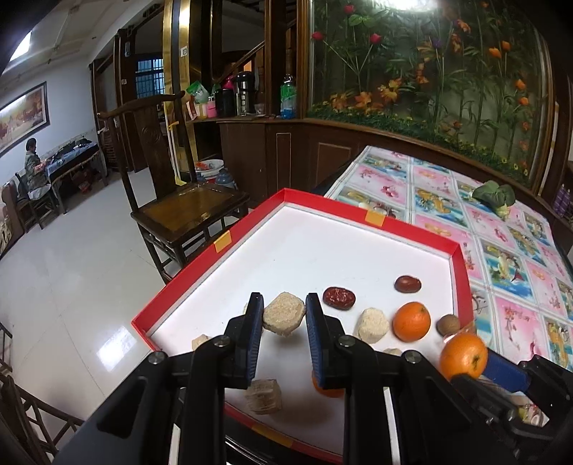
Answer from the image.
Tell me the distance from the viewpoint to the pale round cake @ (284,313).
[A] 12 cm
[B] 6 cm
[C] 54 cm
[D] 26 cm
[A]
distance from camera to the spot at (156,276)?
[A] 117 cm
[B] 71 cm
[A]
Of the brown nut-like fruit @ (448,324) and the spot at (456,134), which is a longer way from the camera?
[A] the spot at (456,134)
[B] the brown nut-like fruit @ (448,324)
[A]
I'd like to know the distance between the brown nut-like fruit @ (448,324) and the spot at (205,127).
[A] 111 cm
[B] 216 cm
[B]
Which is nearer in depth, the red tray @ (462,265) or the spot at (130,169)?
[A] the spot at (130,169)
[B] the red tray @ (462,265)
[B]
